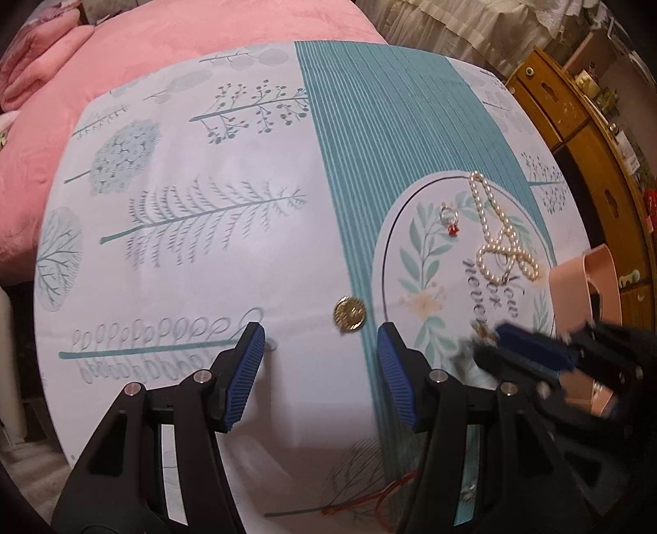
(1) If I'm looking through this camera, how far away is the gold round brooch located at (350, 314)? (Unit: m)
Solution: It's about 0.146 m away.
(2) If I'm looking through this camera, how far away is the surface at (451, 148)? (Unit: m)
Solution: It's about 0.197 m away.
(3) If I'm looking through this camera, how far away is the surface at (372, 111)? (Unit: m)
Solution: It's about 0.198 m away.
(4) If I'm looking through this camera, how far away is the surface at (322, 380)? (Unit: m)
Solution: It's about 0.134 m away.
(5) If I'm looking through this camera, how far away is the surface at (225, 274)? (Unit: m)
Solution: It's about 0.146 m away.
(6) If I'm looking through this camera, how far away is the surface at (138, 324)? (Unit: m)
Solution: It's about 0.129 m away.
